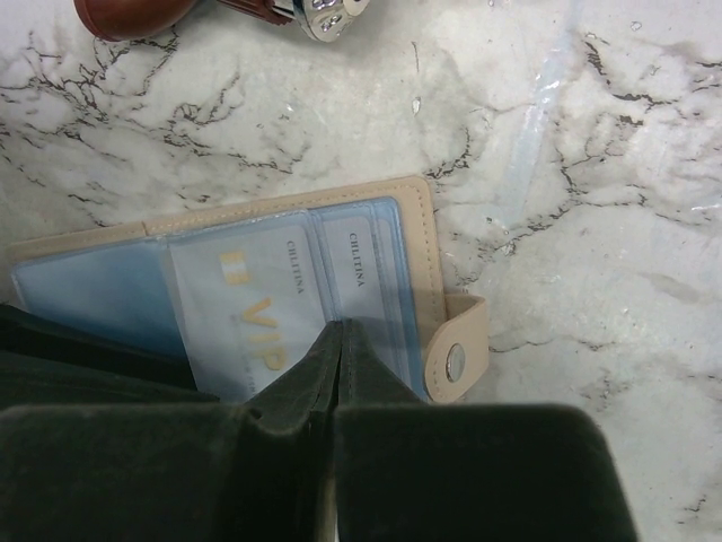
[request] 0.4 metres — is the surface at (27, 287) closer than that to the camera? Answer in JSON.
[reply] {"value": true}
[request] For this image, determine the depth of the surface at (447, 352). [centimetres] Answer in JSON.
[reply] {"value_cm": 12.6}
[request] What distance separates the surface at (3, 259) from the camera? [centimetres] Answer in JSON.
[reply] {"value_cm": 17.7}
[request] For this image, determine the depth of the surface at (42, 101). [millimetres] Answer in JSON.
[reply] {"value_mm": 157}
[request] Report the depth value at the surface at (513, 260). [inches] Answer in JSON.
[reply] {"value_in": 5.7}
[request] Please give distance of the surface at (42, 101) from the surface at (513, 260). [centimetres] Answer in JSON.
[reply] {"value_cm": 17.5}
